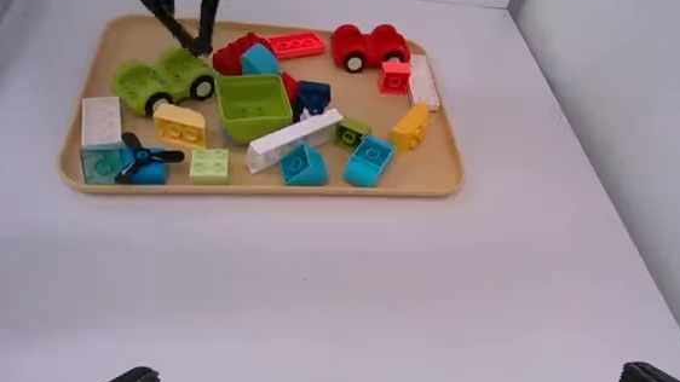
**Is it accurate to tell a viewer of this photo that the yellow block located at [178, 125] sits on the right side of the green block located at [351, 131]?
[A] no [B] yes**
A

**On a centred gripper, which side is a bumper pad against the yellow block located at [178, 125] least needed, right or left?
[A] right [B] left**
A

